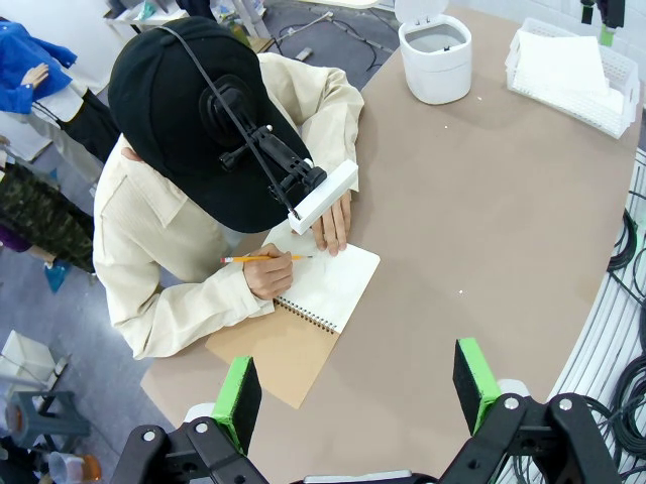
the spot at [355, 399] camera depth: 516 millimetres
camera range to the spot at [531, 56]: 659 millimetres
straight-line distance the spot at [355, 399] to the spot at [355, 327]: 113 millimetres
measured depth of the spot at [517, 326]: 495 millimetres
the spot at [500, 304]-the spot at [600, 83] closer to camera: the spot at [500, 304]
